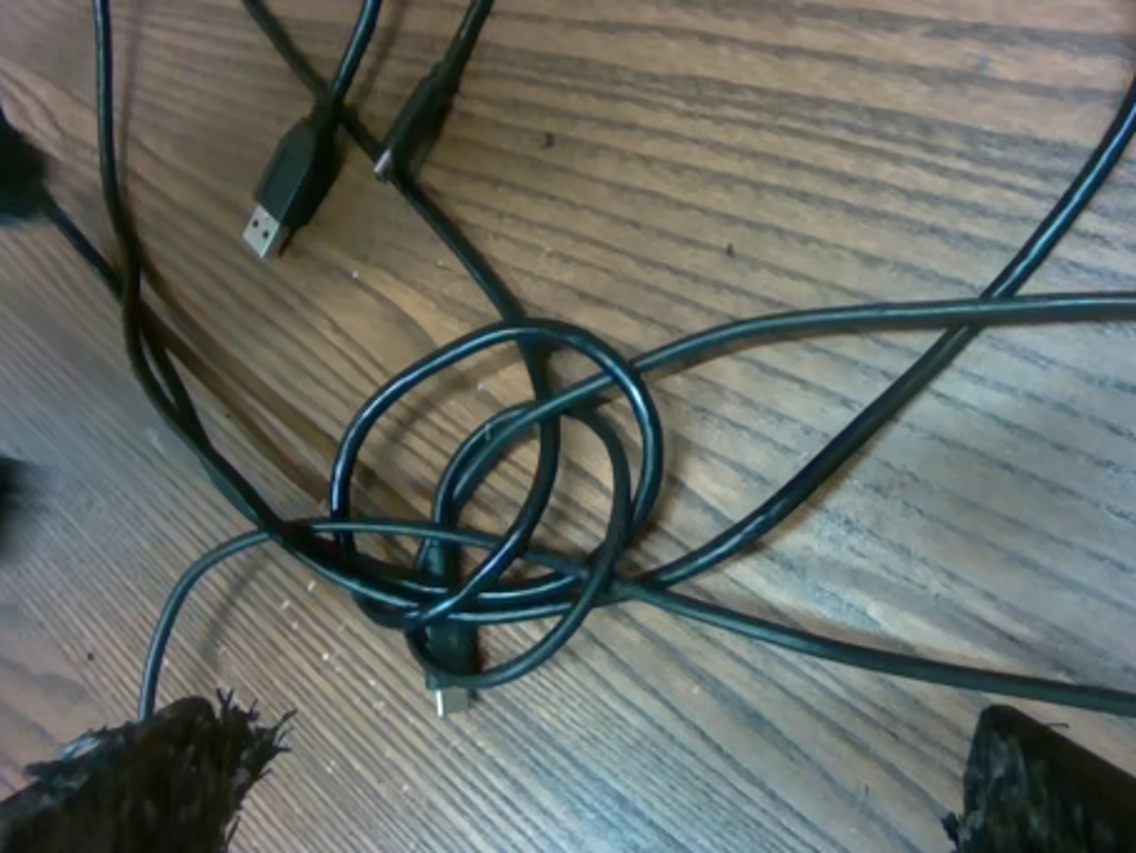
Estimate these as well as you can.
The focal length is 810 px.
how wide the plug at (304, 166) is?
1.8 centimetres

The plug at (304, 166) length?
4.2 centimetres

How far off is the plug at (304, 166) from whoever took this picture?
22.9 centimetres

